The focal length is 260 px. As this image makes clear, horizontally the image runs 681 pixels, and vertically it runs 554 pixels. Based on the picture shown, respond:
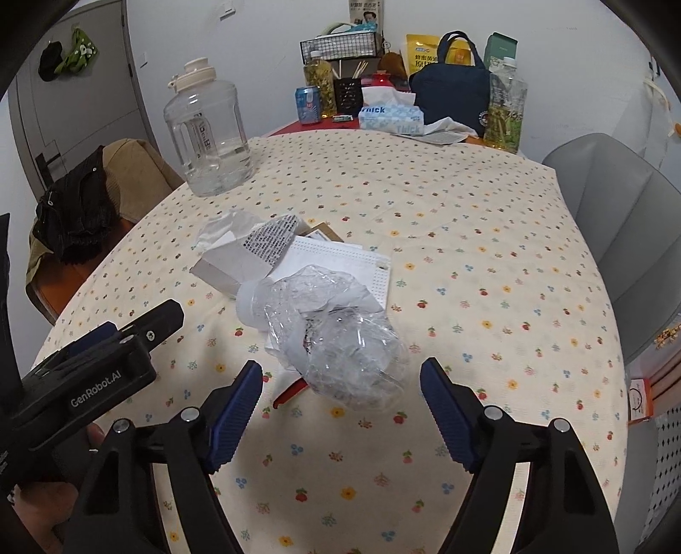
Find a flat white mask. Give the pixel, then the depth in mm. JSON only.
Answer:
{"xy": [341, 260], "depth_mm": 191}

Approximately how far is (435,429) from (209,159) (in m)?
0.426

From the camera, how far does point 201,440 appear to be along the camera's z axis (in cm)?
6.2

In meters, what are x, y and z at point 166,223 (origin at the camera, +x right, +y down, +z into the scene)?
(-0.265, -0.105, 0.325)

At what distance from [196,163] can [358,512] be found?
450 millimetres

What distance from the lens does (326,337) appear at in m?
0.127

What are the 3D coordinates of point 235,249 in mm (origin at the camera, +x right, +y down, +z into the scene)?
(-71, -29, 166)

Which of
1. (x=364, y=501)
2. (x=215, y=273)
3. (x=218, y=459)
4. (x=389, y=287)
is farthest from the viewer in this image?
(x=389, y=287)

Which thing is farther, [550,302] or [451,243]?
[451,243]

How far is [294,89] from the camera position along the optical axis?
0.812 meters

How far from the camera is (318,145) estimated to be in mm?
459

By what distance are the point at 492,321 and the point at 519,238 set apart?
130mm

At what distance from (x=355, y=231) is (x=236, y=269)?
0.420ft

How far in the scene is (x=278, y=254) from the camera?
0.186m

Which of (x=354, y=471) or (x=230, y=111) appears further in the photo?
(x=230, y=111)

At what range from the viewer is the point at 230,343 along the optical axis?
0.182 meters

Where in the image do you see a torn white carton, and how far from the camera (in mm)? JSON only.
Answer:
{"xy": [238, 260], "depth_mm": 170}

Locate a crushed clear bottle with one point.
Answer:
(341, 341)

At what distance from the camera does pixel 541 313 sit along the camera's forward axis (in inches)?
6.80

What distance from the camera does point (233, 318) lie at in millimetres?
197
